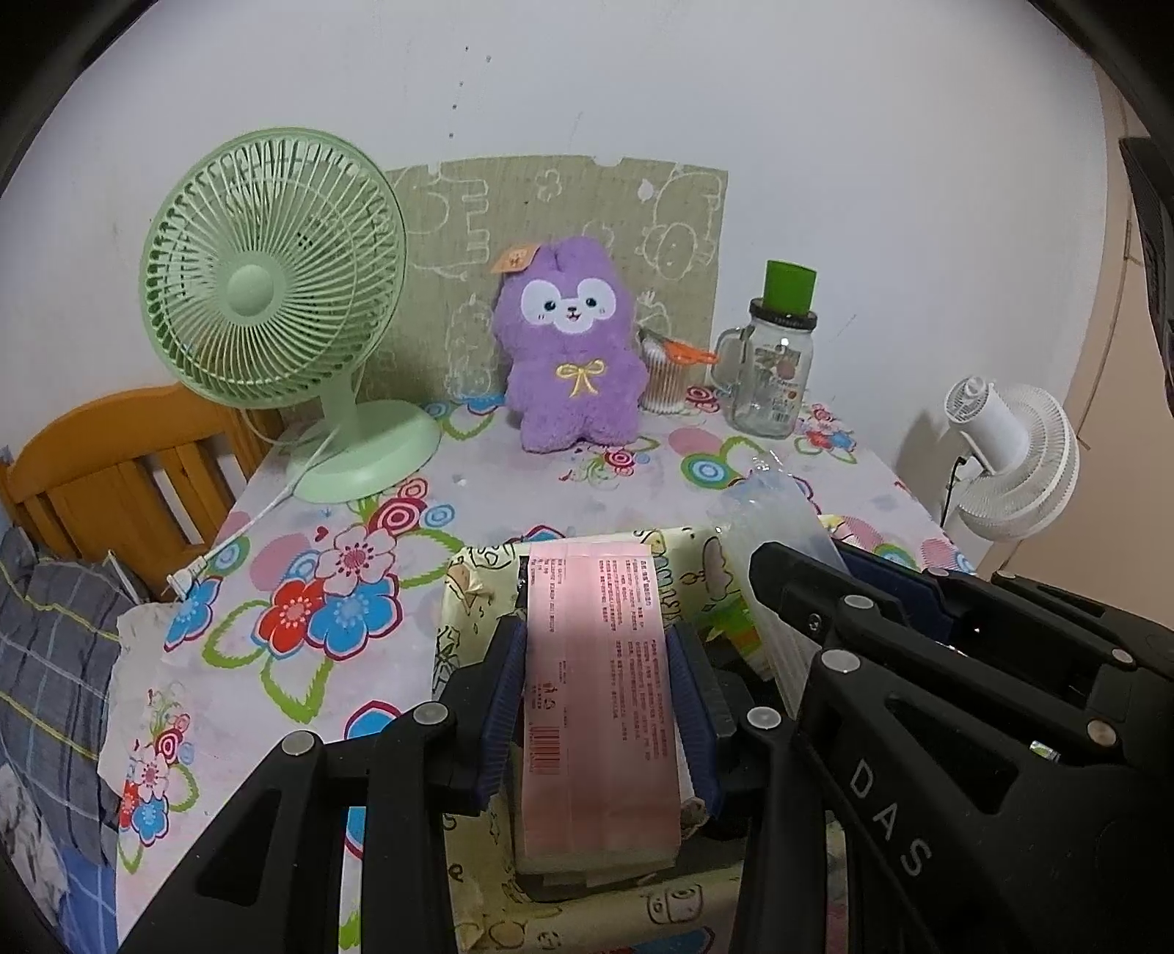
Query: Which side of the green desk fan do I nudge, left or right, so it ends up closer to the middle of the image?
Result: Left.
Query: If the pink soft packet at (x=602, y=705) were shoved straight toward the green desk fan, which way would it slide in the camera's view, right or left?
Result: Left.
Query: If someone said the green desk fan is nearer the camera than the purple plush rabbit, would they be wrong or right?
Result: Right.
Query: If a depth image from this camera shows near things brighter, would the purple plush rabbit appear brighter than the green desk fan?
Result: No.
